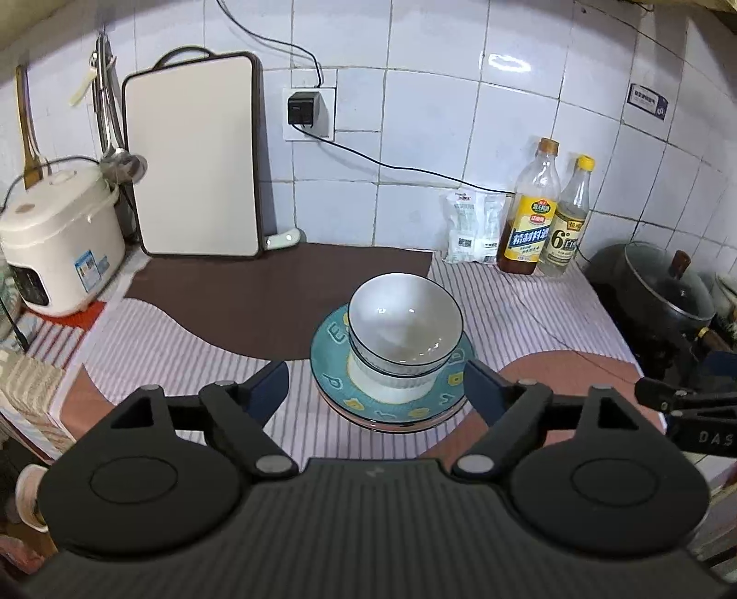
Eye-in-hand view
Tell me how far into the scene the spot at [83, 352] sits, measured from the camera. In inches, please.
16.0

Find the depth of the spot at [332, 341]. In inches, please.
17.4

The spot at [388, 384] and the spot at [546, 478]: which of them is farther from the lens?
spot at [388, 384]

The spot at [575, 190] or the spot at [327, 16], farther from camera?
spot at [575, 190]

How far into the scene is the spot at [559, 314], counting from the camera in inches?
22.0

